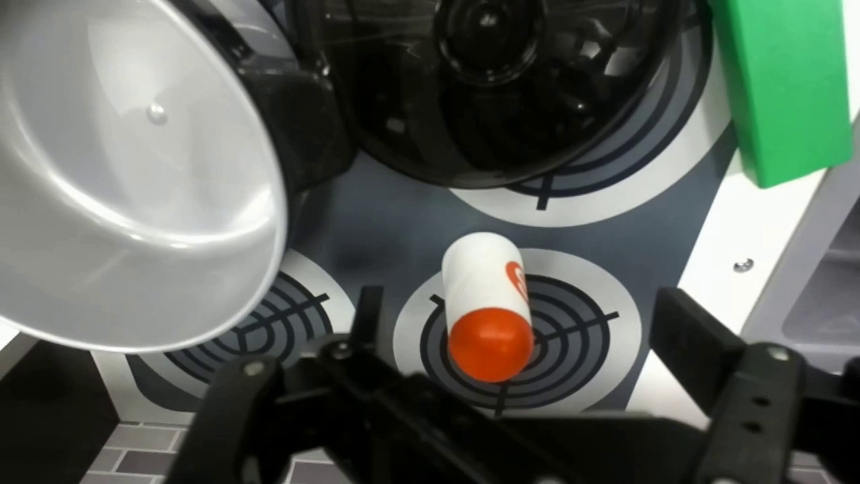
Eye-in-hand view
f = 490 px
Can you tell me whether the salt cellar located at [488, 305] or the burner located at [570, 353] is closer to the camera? salt cellar
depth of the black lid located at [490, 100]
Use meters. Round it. 0.16
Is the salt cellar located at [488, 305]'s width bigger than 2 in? nope
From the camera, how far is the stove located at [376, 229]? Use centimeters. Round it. 21
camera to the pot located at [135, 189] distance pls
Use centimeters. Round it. 20
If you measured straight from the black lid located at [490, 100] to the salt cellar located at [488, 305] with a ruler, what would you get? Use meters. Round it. 0.07
